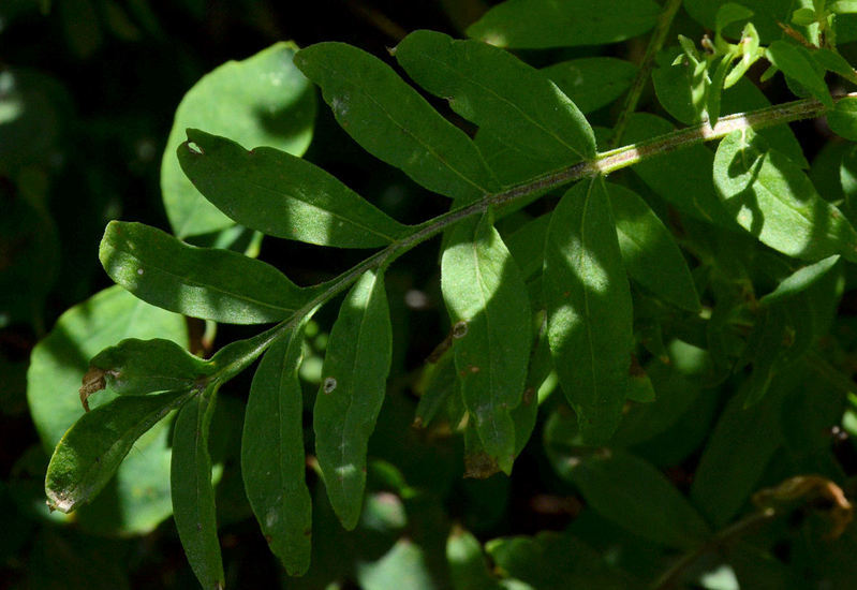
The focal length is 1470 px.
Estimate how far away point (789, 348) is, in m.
0.19
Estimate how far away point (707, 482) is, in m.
0.22
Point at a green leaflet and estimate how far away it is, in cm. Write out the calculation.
Location: (589, 308)
Opposite edges: (578, 183), (600, 443)
Size in pixels = sqrt((600 - 578)^2 + (443 - 183)^2) = 261 px
Actual size: about 3.0 cm
Distance = focal length * actual size / size in pixels = 1470 * 3.0 / 261 = 16.9 cm
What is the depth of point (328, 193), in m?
0.17
